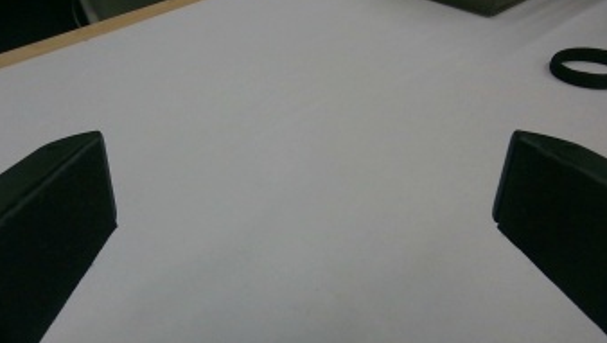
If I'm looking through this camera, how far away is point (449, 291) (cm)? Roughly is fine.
17 cm
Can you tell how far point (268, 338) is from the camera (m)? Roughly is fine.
0.15 m
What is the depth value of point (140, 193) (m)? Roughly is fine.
0.22 m
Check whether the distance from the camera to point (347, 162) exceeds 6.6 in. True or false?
true
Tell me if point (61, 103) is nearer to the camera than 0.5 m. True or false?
true
